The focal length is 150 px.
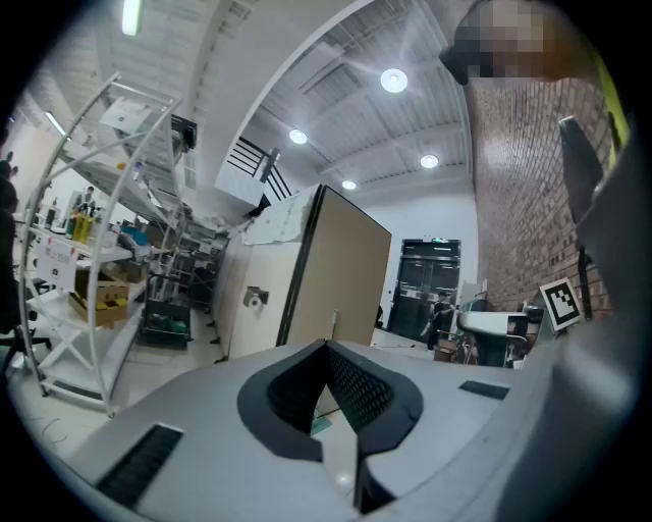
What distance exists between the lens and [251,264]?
1199 millimetres

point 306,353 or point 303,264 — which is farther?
point 303,264

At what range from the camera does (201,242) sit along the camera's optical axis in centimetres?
209.1

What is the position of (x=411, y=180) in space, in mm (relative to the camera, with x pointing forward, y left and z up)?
(4091, -2600, 2480)

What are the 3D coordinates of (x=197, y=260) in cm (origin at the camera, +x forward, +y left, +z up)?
(205.1, 209.1, 1.0)

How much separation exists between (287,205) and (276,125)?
11.759ft

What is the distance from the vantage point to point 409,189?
4.09 m

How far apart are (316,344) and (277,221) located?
109.1cm

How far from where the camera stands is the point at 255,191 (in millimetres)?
2171

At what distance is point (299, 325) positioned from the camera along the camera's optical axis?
2.731ft

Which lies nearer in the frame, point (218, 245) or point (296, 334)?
point (296, 334)

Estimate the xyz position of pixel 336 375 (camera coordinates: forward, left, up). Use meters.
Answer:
(0.087, -0.006, -0.075)

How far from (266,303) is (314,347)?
92.4 cm

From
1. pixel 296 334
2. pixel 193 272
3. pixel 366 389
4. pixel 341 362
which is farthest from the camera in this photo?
pixel 193 272

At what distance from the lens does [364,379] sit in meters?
0.07

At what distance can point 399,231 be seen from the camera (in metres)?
4.02

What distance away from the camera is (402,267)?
390.6 cm

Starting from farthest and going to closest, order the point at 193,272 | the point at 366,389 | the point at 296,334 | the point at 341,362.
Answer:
the point at 193,272
the point at 296,334
the point at 341,362
the point at 366,389

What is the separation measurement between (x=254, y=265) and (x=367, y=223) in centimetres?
94.8

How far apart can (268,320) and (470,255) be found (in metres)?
4.33

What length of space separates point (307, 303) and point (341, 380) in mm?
815

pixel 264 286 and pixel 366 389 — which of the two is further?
pixel 264 286

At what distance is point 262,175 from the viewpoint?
7.683 ft
